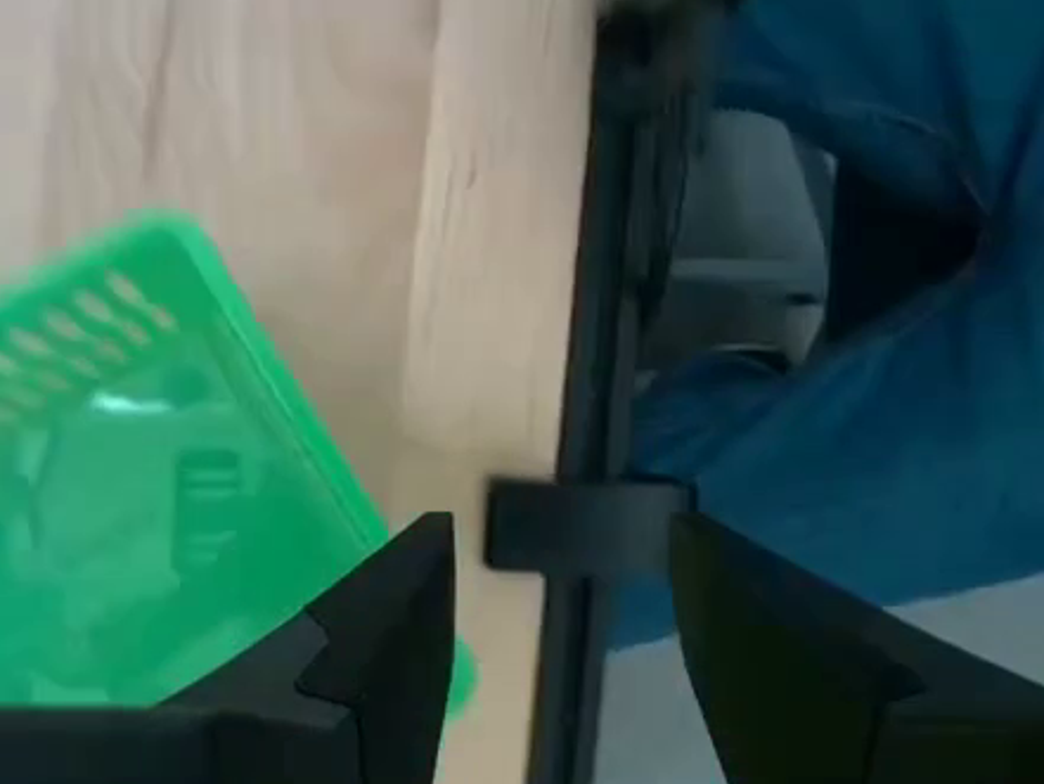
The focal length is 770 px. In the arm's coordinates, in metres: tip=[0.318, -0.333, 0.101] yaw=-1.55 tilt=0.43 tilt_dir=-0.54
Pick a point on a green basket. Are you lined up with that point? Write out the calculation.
Green basket: pixel (48, 510)
Going straight down, the gripper lands at: (440, 490)
Offset right in the image ≈ -0.098 m
Offset up in the image ≈ -0.003 m
Image right, in the arm's axes = (cos(yaw), sin(yaw)) = (cos(-1.55), sin(-1.55)) = (0.021, -1.000)
Image up, in the arm's axes = (-sin(yaw), cos(yaw)) = (1.000, 0.021)
Move = offset right × image right + offset up × image up = -0.098 × (0.021, -1.000) + (-0.003) × (1.000, 0.021) = (-0.005, 0.098) m
Goal = tip + move = (0.318, -0.333) + (-0.005, 0.098) = (0.313, -0.235) m
Distance to move = √((-0.005)² + 0.098²) = 0.098 m
Lined up (within 0.02 m)? 0.098 ≥ 0.02, so no
